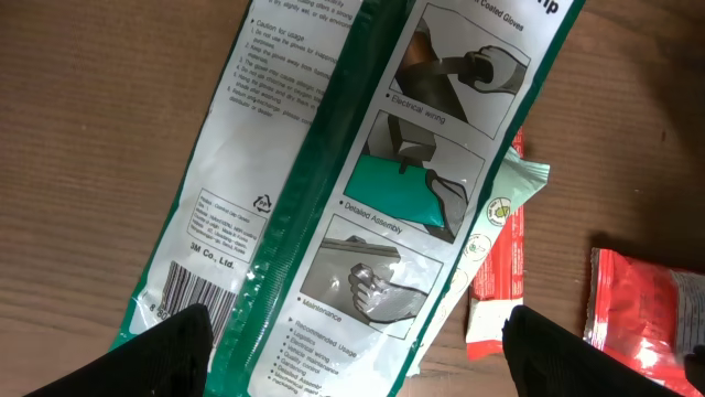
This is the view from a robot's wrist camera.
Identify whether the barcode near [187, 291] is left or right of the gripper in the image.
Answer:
left
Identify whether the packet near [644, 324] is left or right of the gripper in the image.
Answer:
right
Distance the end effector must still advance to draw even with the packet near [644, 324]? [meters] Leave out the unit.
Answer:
0.061
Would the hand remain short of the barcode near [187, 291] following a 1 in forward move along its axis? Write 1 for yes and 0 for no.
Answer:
1
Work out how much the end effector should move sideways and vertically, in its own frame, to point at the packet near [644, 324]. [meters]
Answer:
right: 0.146 / down: 0.062
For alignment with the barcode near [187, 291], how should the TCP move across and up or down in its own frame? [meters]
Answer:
left: 0.077 / down: 0.039
